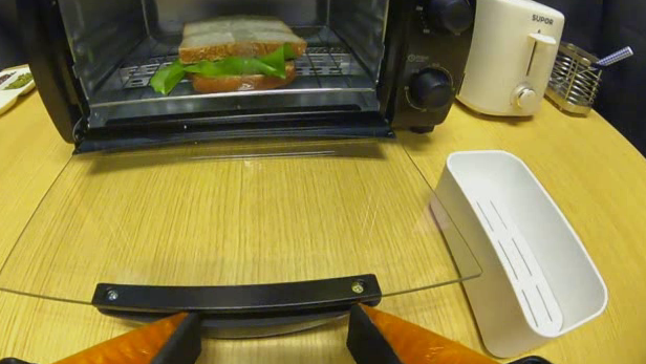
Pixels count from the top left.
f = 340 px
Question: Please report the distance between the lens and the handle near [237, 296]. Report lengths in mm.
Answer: Approximately 142 mm.

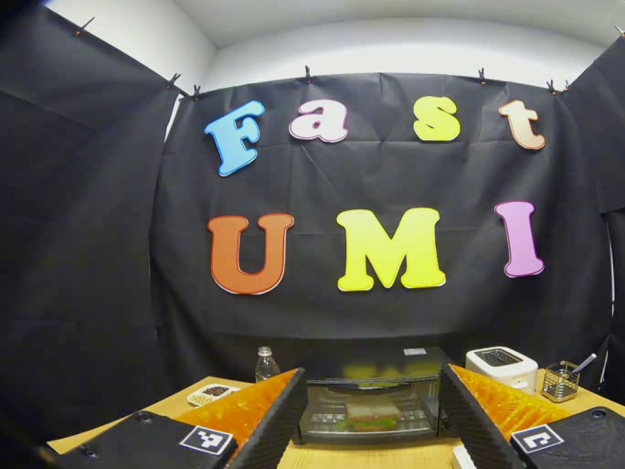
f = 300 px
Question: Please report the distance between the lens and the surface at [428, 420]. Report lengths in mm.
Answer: Approximately 389 mm.

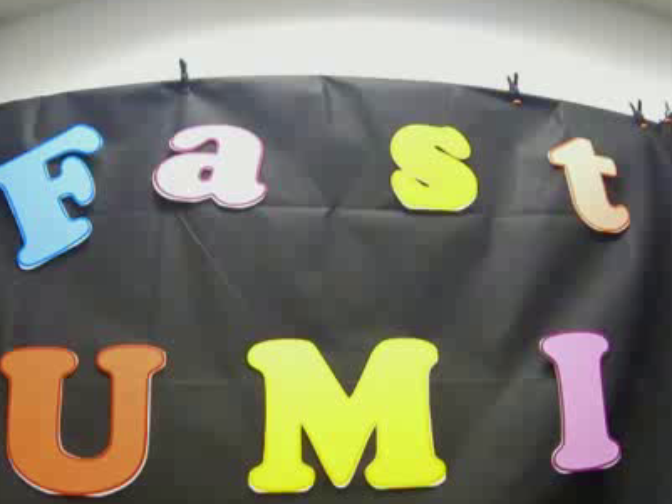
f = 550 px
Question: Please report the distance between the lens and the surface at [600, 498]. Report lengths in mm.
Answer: Approximately 793 mm.

